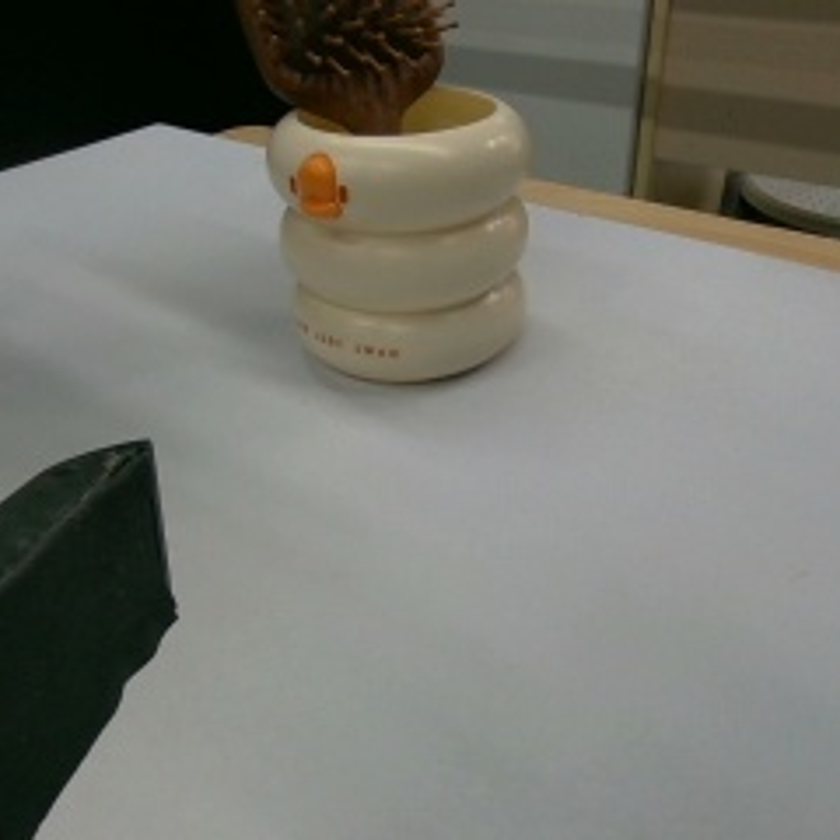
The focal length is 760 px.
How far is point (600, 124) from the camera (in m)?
1.474
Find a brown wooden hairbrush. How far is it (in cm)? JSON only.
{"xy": [351, 54], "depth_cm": 28.5}
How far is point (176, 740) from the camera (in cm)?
18.9
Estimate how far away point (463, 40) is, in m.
1.554
